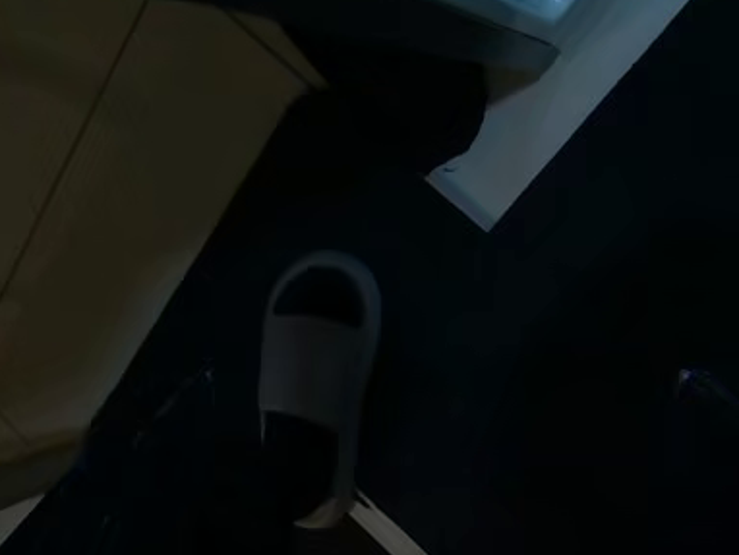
Q1. Could you estimate how far the point at column 260, row 434 is from the camera? Answer in cm. Number only.
A1. 71.9

Q2. Measure the point at column 244, row 53 to the point at column 438, row 478, straight line. Answer in cm. Number only.
A2. 40.0

Q3. What is the distance between the point at column 144, row 55 and the point at column 397, row 254, measured point to point? Answer in cm. Number only.
A3. 30.2

Q4. Depth of the point at column 144, row 55 from the viewer? Answer in cm. Number only.
A4. 73.3

Q5. What depth does the camera see the point at column 397, row 254 at? Answer in cm. Number only.
A5. 65.5

Q6. the camera and the point at column 89, row 122 more than 59 cm apart?
A6. yep

Q7. Please report the distance between the lens and the point at column 244, row 53. Answer in cm. Number only.
A7. 68.7

